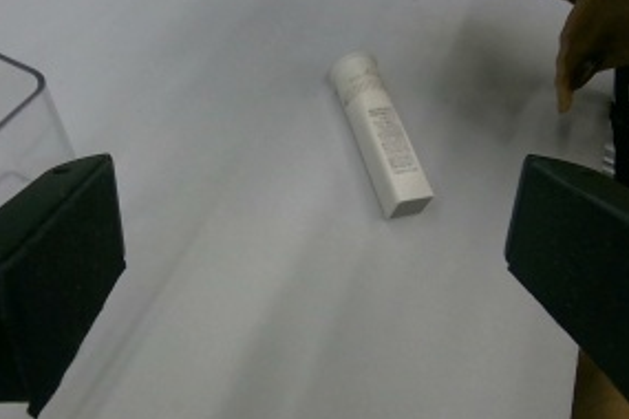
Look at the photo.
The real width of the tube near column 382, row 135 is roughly 23 mm.
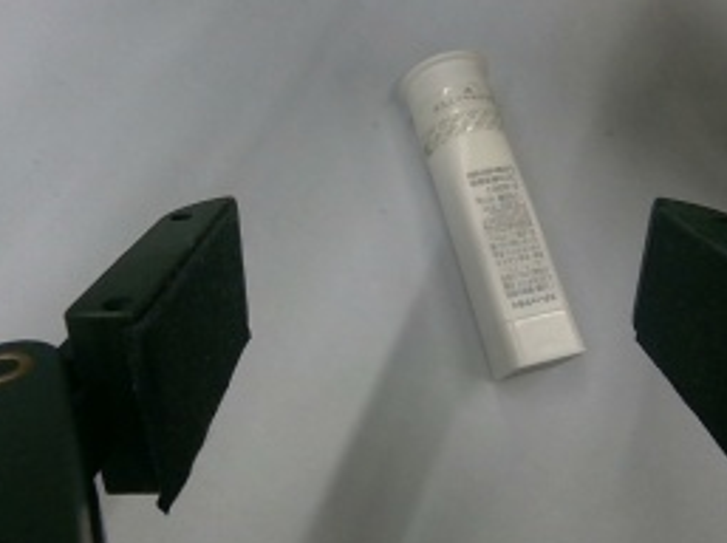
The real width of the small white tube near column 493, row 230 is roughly 23 mm.
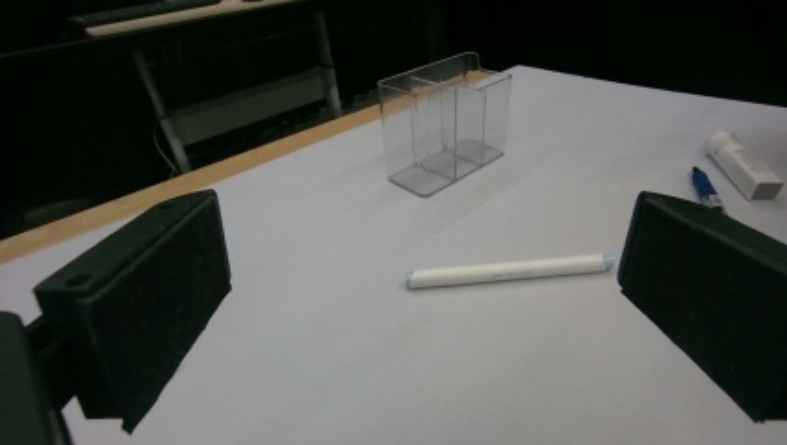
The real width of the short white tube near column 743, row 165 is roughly 28 mm.
